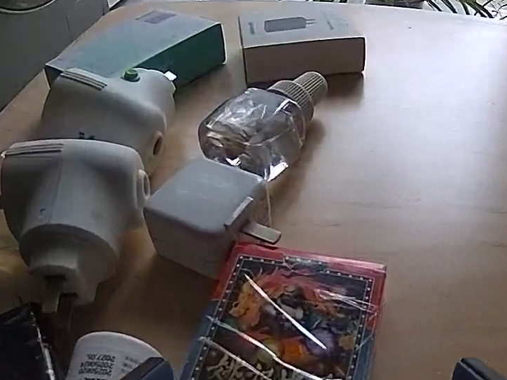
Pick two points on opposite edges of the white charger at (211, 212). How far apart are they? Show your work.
True size: about 5.3 cm
Endpoints: (155, 249), (263, 180)
Apparent size = sqrt((263 - 155)^2 + (249 - 180)^2) = 128 px
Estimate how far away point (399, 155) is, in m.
0.260
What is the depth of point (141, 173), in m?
0.206
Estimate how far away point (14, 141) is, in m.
0.288
